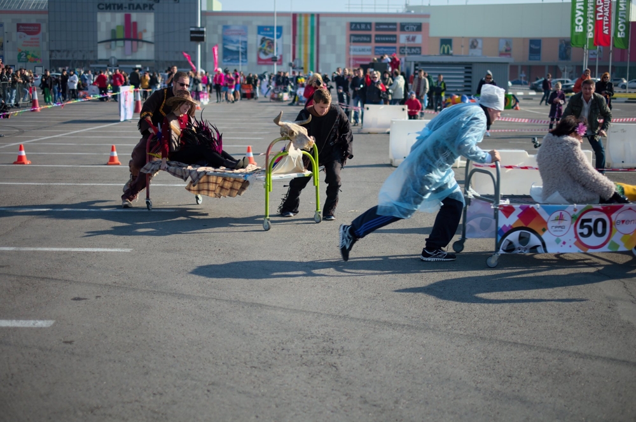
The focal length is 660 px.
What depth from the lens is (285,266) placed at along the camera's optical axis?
6414 millimetres

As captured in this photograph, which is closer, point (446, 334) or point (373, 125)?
point (446, 334)

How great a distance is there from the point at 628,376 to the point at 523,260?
2682 mm

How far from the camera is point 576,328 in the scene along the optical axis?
4.89m

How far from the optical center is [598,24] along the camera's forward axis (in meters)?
38.6

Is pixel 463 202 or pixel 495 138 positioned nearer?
pixel 463 202

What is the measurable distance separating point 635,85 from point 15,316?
2526 inches

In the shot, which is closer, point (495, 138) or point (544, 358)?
point (544, 358)

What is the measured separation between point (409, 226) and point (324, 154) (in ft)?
4.64

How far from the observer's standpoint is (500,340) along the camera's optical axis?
4.64 m

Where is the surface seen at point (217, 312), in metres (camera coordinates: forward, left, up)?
(5.12, 0.78, -0.79)

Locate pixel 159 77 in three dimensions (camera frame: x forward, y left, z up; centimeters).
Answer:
(4372, 1055, 888)

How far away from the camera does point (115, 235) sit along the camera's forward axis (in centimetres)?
757

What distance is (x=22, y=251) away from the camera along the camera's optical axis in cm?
682

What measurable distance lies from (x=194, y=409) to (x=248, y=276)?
8.18 ft

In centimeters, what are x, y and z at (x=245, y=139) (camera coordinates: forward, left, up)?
(1834, 203, 199)

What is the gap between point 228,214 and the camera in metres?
8.81

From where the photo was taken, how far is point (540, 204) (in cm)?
629

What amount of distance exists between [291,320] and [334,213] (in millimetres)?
3982

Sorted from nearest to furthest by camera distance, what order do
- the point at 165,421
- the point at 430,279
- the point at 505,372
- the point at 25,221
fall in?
1. the point at 165,421
2. the point at 505,372
3. the point at 430,279
4. the point at 25,221

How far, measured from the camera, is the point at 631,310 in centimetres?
529

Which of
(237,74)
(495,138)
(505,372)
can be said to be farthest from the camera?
(237,74)

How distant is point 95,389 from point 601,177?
16.3ft
